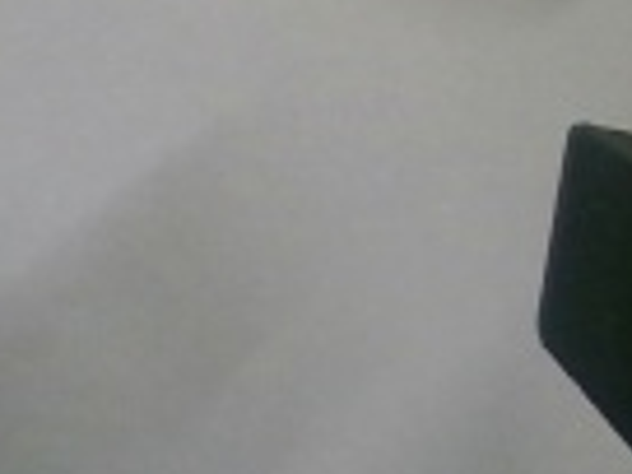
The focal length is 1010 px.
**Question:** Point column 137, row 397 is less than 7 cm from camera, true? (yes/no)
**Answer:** no

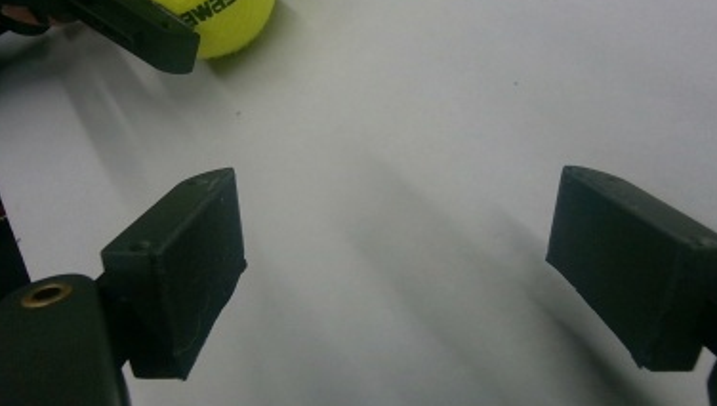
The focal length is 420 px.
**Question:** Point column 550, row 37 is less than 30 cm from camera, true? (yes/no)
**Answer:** yes

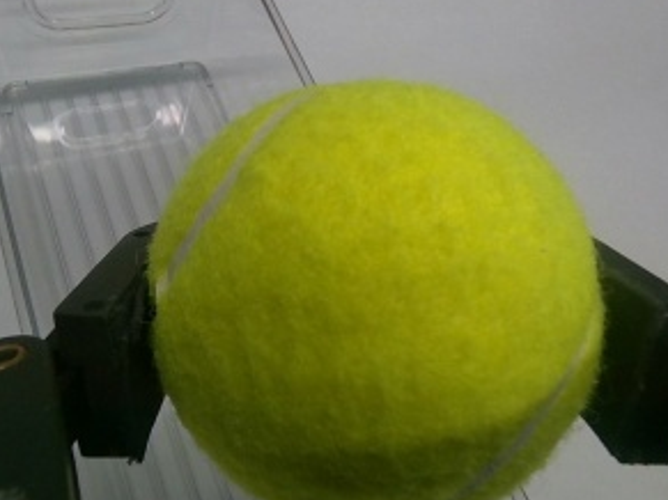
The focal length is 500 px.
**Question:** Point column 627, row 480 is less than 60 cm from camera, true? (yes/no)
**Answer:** yes

